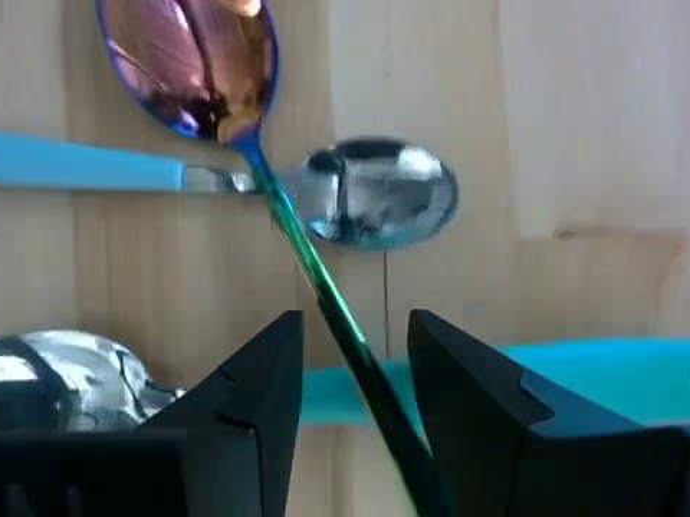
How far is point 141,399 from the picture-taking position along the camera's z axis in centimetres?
11.2

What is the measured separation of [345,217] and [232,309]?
38mm

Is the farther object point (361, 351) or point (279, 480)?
point (361, 351)

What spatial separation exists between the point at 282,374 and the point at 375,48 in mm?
89

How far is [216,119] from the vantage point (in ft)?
0.373

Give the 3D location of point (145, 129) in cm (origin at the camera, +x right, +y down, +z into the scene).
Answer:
(-5.3, -3.4, 12.3)

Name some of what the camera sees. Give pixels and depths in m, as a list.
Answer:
- teal-handled utensil [613,381]: 0.099 m
- iridescent purple-pink spoon [193,62]: 0.110 m
- silver spoon bowl [375,194]: 0.108 m

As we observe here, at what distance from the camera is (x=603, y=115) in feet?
0.391

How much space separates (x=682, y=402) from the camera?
0.099m

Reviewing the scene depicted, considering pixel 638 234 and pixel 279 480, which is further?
pixel 638 234

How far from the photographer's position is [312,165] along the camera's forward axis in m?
0.112

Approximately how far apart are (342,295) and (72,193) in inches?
3.05

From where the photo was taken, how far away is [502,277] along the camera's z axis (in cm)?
11.7

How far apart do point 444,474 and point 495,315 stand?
43 millimetres

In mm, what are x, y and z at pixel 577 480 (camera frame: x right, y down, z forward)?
(25, 24, 52)

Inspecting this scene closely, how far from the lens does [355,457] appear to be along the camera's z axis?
0.114 metres

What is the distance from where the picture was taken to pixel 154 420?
0.060 meters
